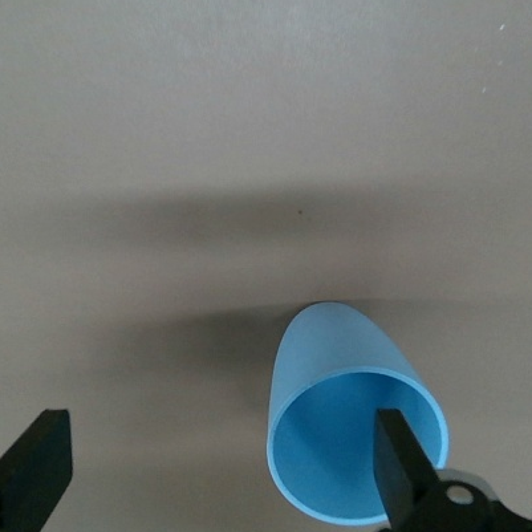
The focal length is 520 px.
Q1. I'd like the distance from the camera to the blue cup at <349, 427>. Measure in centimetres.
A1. approximately 28 cm

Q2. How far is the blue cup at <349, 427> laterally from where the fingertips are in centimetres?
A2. right: 6 cm

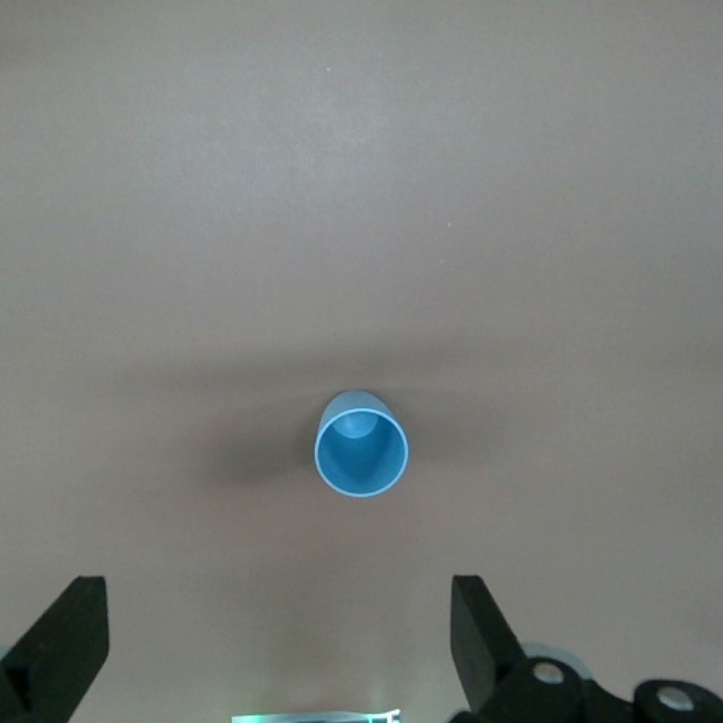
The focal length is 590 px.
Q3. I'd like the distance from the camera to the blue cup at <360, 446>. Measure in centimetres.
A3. approximately 57 cm

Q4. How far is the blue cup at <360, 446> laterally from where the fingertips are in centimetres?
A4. right: 5 cm

